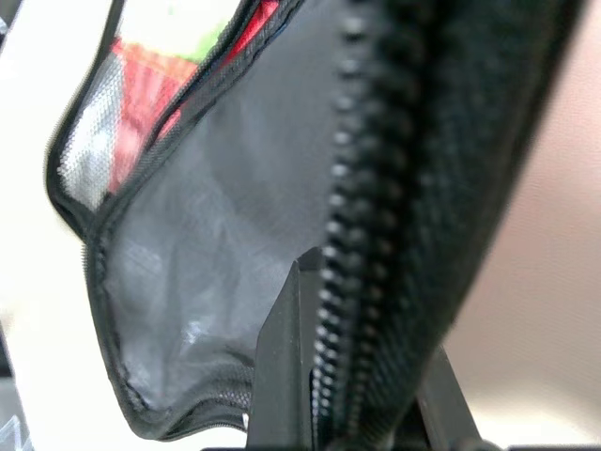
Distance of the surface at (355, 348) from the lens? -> 63 millimetres
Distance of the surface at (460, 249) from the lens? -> 62 millimetres
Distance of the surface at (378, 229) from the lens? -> 54 millimetres
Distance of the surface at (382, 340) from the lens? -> 63 millimetres
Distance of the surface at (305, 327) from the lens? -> 74 millimetres
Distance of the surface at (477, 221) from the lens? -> 63 millimetres
